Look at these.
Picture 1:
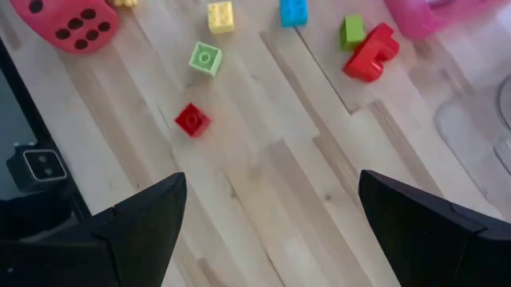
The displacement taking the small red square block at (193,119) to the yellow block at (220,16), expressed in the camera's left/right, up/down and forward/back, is 0.034 m right, 0.133 m up and 0.005 m forward.
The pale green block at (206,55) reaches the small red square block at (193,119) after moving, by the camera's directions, 0.016 m left, 0.082 m down and 0.004 m back.
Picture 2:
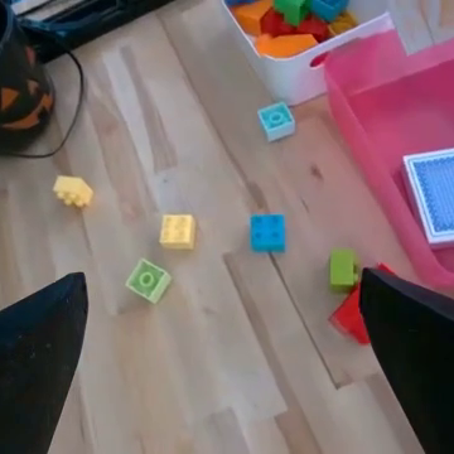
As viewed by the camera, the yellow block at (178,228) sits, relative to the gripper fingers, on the left.
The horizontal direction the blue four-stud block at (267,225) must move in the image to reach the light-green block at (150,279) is left.
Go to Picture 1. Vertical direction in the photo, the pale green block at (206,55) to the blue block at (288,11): up.
